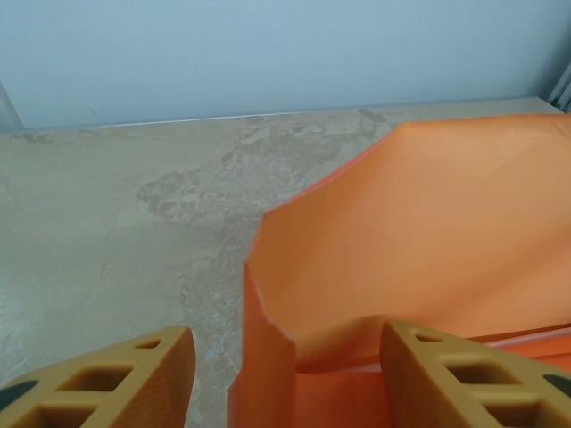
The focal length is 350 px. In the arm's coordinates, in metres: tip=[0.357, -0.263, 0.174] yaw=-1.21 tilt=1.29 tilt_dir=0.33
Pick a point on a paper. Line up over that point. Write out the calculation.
Paper: at (428, 232)
Where the gripper would land: (284, 338)
Gap right in the picture ≈ 0.035 m
Gap up in the picture ≈ 0.018 m
Picture right, in the arm's axes = (cos(yaw), sin(yaw)) = (cos(-1.21), sin(-1.21)) = (0.353, -0.936)
Picture up, in the arm's axes = (-sin(yaw), cos(yaw)) = (0.936, 0.353)
Move = gap right × picture right + gap up × picture up = 0.035 × (0.353, -0.936) + 0.018 × (0.936, 0.353) = (0.029, -0.026) m
Target = tip + move = (0.357, -0.263) + (0.029, -0.026) = (0.386, -0.289) m
Length of the move = √(0.029² + (-0.026)²) = 0.039 m
Lined up before moving (within 0.02 m)? 0.039 ≥ 0.02, so no
